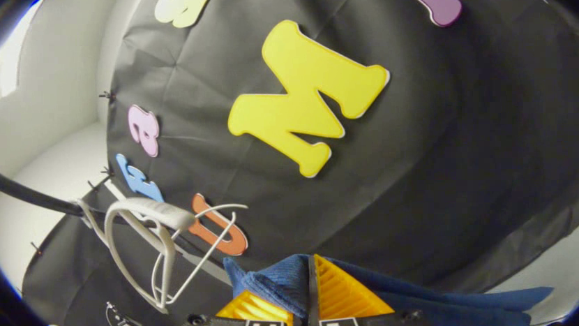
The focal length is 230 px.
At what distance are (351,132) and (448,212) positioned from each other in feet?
1.160

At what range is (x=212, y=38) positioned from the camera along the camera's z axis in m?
0.516

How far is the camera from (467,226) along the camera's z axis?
457mm

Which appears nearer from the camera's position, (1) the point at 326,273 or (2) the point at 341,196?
(1) the point at 326,273

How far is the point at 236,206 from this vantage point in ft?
2.188

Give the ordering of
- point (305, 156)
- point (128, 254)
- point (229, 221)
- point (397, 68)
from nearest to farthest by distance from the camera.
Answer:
1. point (397, 68)
2. point (305, 156)
3. point (229, 221)
4. point (128, 254)

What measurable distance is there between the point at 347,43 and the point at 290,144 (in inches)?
11.81

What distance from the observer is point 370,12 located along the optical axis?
349 mm

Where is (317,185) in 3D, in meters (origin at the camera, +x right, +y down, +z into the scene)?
(0.071, 0.064, 0.559)

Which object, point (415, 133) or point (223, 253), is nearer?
point (415, 133)

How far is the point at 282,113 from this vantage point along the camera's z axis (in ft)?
1.698

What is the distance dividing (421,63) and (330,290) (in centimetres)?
47.3

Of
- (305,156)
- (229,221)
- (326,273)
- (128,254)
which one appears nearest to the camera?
(326,273)

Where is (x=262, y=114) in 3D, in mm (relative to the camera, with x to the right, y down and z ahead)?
(-67, -134, 538)

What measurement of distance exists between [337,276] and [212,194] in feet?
2.195

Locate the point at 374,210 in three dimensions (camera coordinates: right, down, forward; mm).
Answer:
(216, 136, 527)

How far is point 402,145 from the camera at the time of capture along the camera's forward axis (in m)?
0.447

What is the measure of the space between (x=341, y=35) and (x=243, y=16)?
0.896ft

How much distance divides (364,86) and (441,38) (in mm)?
223

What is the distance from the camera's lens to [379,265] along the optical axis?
1.933 feet

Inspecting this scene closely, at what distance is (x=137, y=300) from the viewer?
0.835m

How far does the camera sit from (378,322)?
59 millimetres

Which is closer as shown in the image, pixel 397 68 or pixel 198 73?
pixel 397 68
